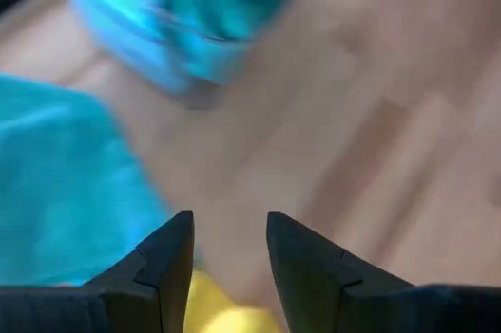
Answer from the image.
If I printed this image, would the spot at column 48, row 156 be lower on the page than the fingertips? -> no
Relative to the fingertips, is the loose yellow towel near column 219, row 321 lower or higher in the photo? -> lower
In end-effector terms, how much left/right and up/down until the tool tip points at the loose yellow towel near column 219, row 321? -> left by 2 mm / down by 115 mm
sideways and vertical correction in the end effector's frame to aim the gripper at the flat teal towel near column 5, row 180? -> left by 156 mm / down by 25 mm
